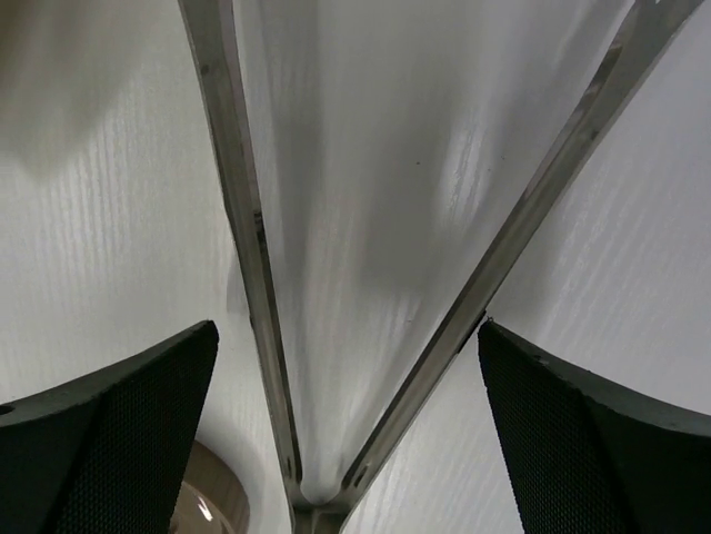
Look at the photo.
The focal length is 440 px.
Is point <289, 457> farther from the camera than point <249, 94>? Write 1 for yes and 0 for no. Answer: 1
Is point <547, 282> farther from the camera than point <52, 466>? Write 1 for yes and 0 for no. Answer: 1
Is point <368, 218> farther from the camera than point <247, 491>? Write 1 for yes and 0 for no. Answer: 0
